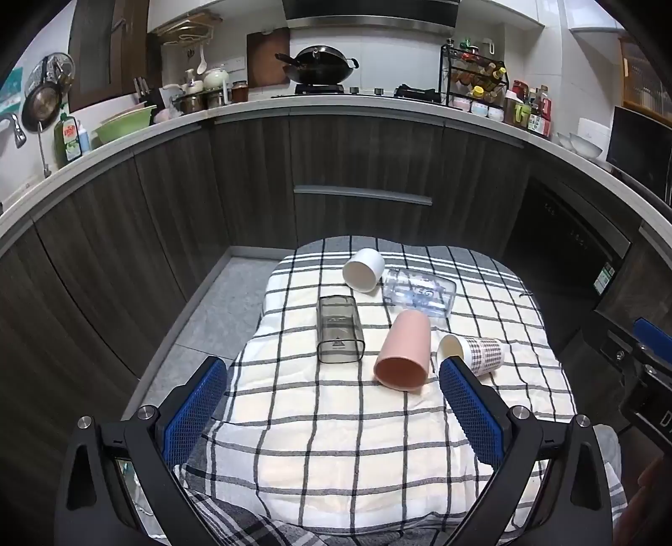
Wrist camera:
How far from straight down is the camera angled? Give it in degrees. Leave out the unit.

51

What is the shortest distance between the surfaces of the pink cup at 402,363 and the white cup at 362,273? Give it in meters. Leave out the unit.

0.096

